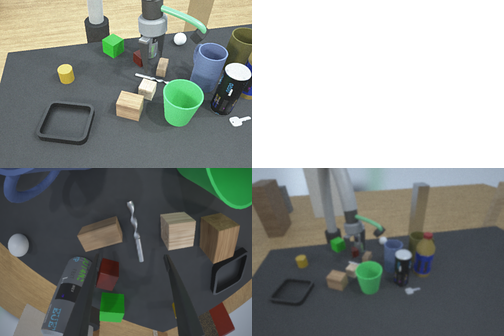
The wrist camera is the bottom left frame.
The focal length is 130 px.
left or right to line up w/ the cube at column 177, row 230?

right

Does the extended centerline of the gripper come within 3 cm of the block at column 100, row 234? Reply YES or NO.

NO

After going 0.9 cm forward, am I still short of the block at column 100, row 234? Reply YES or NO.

YES

